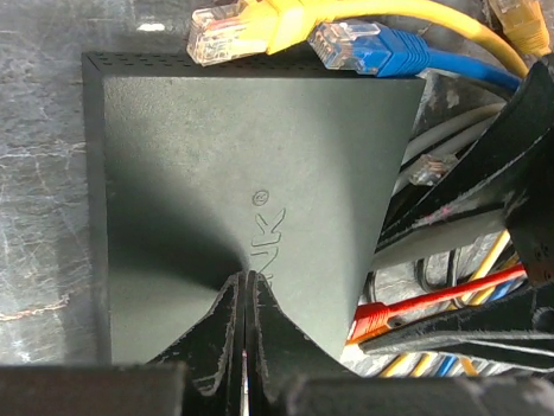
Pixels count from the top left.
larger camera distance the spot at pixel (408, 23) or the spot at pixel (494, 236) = spot at pixel (494, 236)
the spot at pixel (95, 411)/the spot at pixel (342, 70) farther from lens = spot at pixel (342, 70)
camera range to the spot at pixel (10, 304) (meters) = 0.142
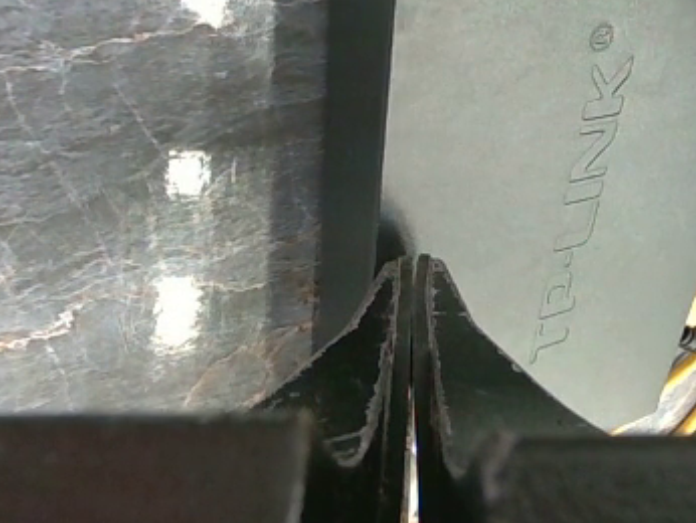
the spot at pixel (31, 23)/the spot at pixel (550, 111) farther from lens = spot at pixel (550, 111)
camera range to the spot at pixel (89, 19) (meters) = 0.126
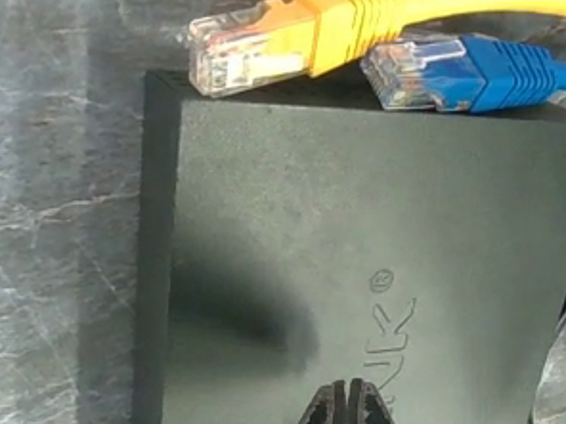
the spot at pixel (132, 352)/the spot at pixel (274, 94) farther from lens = spot at pixel (132, 352)
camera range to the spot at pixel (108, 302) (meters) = 0.164
